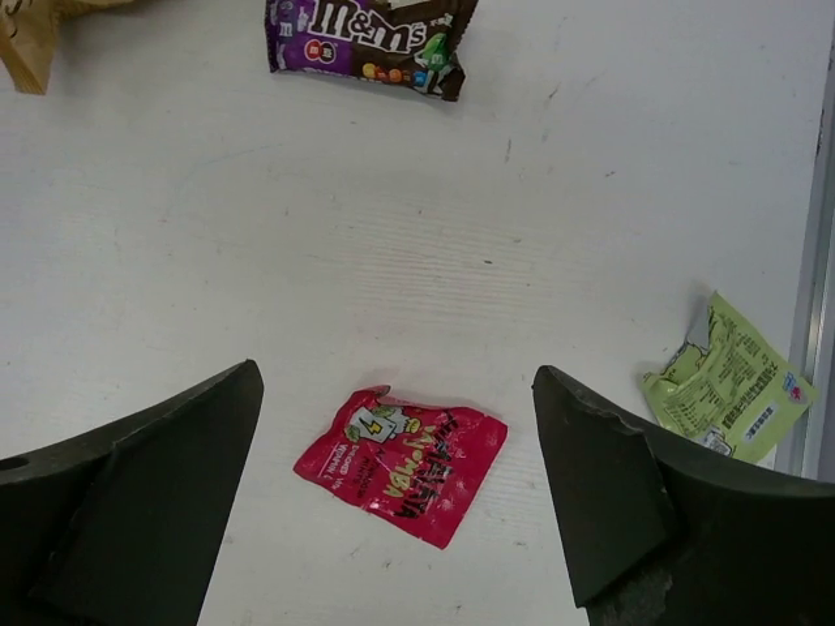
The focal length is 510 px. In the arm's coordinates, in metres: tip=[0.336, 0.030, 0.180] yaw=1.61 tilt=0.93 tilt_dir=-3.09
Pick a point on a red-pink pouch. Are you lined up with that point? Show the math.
Red-pink pouch: pixel (407, 462)
Where the gripper would land if lowered vertically: (413, 360)
Offset right in the image ≈ -0.003 m
Offset up in the image ≈ -0.061 m
Image right, in the arm's axes = (cos(yaw), sin(yaw)) = (cos(1.61), sin(1.61)) = (-0.039, 0.999)
Image up, in the arm's axes = (-sin(yaw), cos(yaw)) = (-0.999, -0.039)
Move = offset right × image right + offset up × image up = -0.003 × (-0.039, 0.999) + (-0.061) × (-0.999, -0.039) = (0.061, -0.001) m
New position = tip + move = (0.336, 0.030) + (0.061, -0.001) = (0.397, 0.029) m
Length of the move = √(0.061² + (-0.001)²) = 0.061 m
Lined up (within 0.02 m)? 0.061 ≥ 0.02, so no
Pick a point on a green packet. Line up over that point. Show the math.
Green packet: pixel (728, 394)
Where the gripper would land if lowered vertically: (413, 360)
Offset right in the image ≈ 0.187 m
Offset up in the image ≈ -0.019 m
Image right, in the arm's axes = (cos(yaw), sin(yaw)) = (cos(1.61), sin(1.61)) = (-0.039, 0.999)
Image up, in the arm's axes = (-sin(yaw), cos(yaw)) = (-0.999, -0.039)
Move = offset right × image right + offset up × image up = 0.187 × (-0.039, 0.999) + (-0.019) × (-0.999, -0.039) = (0.012, 0.188) m
New position = tip + move = (0.336, 0.030) + (0.012, 0.188) = (0.348, 0.218) m
Length of the move = √(0.012² + 0.188²) = 0.188 m
Lined up before the move (within 0.02 m)? 0.188 ≥ 0.02, so no
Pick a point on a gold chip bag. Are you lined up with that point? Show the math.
Gold chip bag: pixel (30, 22)
Where the gripper would land if lowered vertically: (413, 360)
Offset right in the image ≈ -0.204 m
Offset up in the image ≈ 0.180 m
Image right, in the arm's axes = (cos(yaw), sin(yaw)) = (cos(1.61), sin(1.61)) = (-0.039, 0.999)
Image up, in the arm's axes = (-sin(yaw), cos(yaw)) = (-0.999, -0.039)
Move = offset right × image right + offset up × image up = -0.204 × (-0.039, 0.999) + 0.180 × (-0.999, -0.039) = (-0.172, -0.211) m
New position = tip + move = (0.336, 0.030) + (-0.172, -0.211) = (0.164, -0.181) m
Length of the move = √((-0.172)² + (-0.211)²) = 0.272 m
Lined up (within 0.02 m)? 0.272 ≥ 0.02, so no
